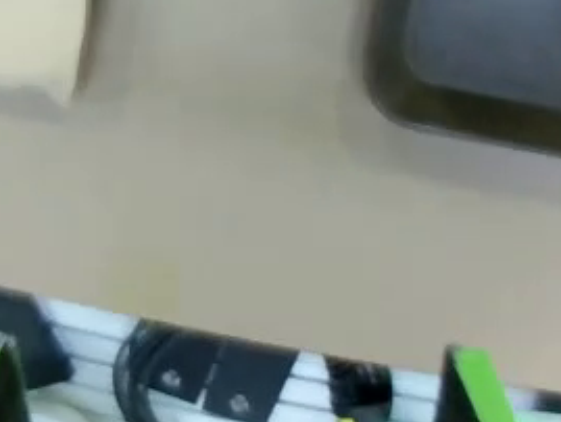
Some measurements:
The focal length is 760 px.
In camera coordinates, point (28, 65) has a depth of 0.375 metres.
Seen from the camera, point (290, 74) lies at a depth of 0.397 metres.
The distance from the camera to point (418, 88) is 0.385 metres.
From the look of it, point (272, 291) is 0.450 metres from the camera.
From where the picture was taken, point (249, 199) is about 0.427 metres away.
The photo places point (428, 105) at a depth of 0.381 metres.
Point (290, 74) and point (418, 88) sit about 0.068 metres from each other.
